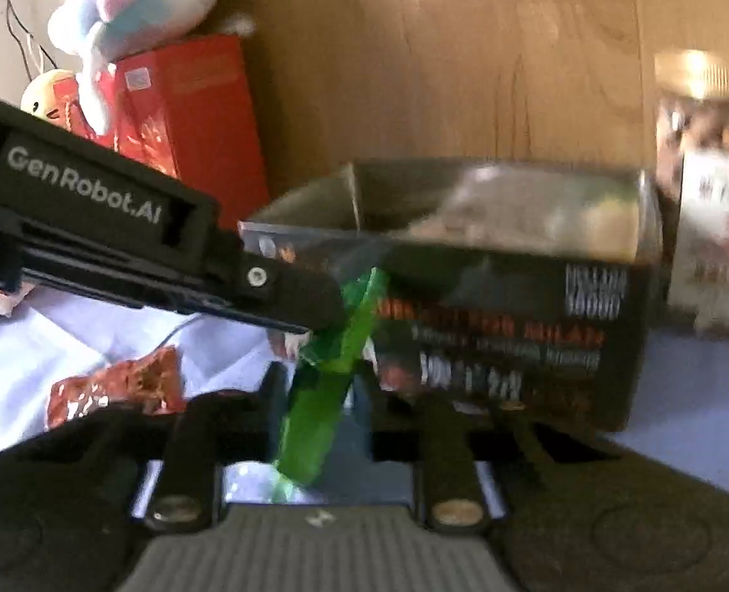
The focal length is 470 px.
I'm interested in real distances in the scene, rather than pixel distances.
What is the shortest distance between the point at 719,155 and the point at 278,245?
0.23 m

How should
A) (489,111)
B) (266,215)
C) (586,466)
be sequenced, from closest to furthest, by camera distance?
(586,466), (266,215), (489,111)

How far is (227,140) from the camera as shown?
1.248 feet

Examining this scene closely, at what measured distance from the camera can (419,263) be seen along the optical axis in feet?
0.63

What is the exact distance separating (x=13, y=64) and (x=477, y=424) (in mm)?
825

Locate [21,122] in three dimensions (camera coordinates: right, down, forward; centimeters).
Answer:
(-6.0, -3.0, 6.4)

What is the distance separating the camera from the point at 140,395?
9.24 inches

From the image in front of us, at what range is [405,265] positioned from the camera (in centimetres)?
19.7

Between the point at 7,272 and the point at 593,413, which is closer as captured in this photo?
the point at 7,272

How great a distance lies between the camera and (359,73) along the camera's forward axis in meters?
0.36

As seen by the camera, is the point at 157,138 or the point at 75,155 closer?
the point at 75,155

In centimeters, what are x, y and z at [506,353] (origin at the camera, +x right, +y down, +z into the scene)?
(5.9, 2.4, 19.2)

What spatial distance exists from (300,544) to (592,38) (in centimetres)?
33.3

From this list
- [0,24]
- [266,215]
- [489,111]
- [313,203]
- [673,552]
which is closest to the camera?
[673,552]

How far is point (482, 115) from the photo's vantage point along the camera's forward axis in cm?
33.6

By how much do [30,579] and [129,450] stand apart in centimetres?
3.9

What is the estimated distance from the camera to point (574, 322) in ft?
0.56

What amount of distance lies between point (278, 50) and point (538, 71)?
0.755 ft

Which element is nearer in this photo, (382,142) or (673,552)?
(673,552)

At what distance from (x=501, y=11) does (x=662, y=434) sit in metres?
0.28

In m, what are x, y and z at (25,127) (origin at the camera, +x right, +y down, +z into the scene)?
(-0.060, -0.029, 0.065)

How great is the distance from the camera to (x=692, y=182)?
0.20 metres

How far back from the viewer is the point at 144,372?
252 millimetres
